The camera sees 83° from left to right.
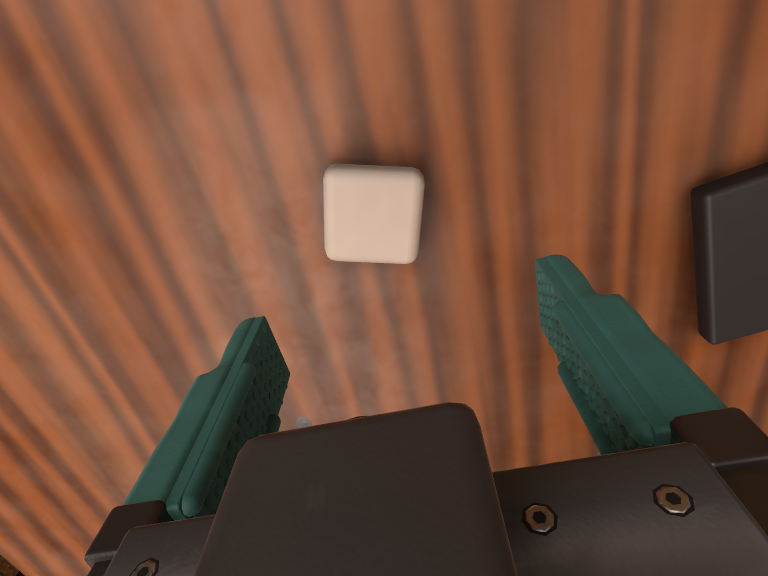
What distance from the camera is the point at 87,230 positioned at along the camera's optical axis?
0.942 ft

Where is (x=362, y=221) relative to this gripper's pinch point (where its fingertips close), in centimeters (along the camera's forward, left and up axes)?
(10.3, 2.0, 5.1)

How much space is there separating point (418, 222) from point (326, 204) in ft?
0.184

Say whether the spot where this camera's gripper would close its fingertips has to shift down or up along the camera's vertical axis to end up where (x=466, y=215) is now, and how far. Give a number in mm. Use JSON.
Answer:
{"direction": "up", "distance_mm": 58}

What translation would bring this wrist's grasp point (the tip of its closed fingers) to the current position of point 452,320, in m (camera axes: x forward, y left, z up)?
(0.164, -0.043, -0.012)

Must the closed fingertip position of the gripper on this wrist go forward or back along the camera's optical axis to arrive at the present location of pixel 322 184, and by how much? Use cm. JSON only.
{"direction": "forward", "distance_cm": 11.5}

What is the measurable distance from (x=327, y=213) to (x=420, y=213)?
0.056 metres

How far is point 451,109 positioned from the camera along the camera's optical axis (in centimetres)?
25.1

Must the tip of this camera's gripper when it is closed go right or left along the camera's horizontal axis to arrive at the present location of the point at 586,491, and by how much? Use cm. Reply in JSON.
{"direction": "right", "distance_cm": 2.2}

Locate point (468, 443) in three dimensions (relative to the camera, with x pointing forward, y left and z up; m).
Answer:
(0.049, -0.009, -0.017)

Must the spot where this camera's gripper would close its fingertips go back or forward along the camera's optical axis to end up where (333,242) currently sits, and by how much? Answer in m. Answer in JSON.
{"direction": "forward", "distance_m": 0.110}

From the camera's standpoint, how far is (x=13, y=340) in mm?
330

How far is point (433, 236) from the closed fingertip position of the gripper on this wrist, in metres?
0.142

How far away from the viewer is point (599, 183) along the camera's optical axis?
272 millimetres

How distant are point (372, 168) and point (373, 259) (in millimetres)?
55

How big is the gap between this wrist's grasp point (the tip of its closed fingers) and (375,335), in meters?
0.173

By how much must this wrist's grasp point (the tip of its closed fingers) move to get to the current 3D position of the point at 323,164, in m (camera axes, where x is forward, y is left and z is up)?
(0.109, 0.044, 0.087)

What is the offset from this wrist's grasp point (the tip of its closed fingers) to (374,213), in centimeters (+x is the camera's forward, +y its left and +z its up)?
(10.1, 1.3, 5.6)

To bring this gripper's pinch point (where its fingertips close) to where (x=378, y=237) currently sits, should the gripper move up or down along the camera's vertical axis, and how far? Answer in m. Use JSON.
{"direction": "up", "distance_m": 0.042}

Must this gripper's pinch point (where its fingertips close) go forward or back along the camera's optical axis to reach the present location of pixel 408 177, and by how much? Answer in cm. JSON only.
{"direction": "forward", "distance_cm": 9.2}
